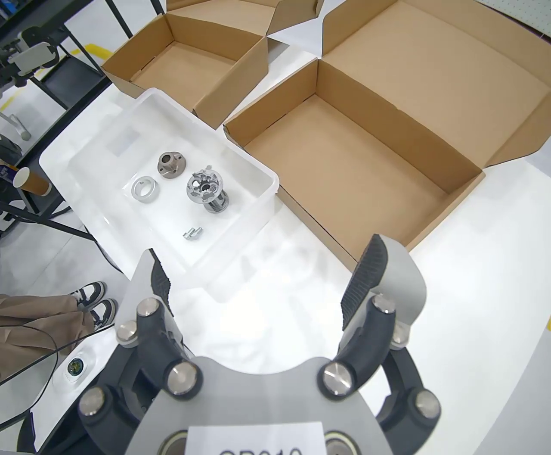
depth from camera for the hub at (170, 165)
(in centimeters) 38.3 centimeters.
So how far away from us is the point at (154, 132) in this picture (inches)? 15.3 inches.
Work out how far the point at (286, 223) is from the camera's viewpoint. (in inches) 13.6 inches.
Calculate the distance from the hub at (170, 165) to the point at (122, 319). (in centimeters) 36.3 centimeters.
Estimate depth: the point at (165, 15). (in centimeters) 47.6 centimeters.
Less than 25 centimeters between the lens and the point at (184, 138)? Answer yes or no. No.
